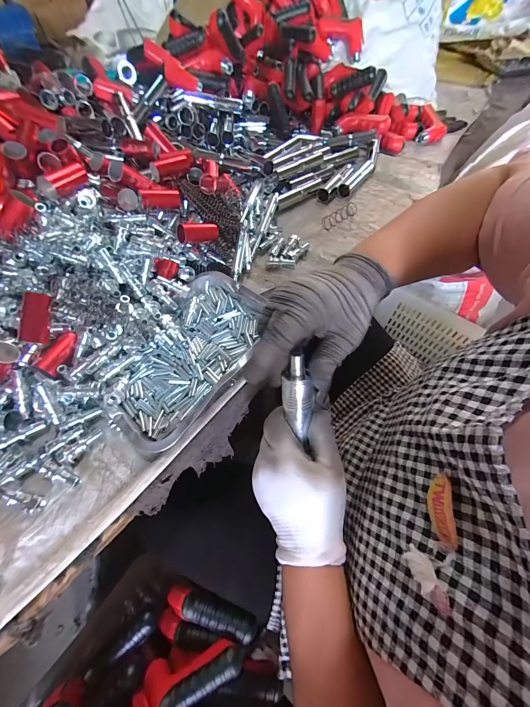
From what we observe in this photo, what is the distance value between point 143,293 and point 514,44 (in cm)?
159.3

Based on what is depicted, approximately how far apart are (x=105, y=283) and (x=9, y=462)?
0.249m

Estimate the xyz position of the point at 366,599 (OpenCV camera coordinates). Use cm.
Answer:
(7.3, 17.8, 20.5)

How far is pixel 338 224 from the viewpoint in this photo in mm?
564

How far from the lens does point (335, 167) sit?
2.185 ft

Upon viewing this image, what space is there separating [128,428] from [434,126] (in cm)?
102.6

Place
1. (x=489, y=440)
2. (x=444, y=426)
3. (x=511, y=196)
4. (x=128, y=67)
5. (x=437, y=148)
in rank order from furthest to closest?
(x=437, y=148) > (x=128, y=67) > (x=511, y=196) > (x=444, y=426) > (x=489, y=440)

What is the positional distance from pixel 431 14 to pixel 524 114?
1.565ft

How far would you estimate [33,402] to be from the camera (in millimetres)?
359

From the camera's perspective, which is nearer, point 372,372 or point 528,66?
point 372,372

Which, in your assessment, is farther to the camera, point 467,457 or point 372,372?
point 372,372

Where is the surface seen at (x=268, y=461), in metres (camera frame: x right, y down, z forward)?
(0.003, 0.095, 0.249)

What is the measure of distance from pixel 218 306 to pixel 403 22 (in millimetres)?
995

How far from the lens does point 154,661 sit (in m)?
0.394

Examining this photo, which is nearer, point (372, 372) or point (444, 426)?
point (444, 426)

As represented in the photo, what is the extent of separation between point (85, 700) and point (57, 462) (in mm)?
315

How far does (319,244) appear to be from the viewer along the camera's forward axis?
1.791 feet

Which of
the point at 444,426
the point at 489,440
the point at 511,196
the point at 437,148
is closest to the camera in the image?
the point at 489,440

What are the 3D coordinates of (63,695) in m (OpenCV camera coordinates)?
(-0.244, 0.413, 0.342)

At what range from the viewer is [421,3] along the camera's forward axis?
0.771 meters

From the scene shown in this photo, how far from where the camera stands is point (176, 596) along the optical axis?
40.3cm

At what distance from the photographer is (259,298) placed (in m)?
0.427

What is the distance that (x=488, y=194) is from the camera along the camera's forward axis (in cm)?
28.1
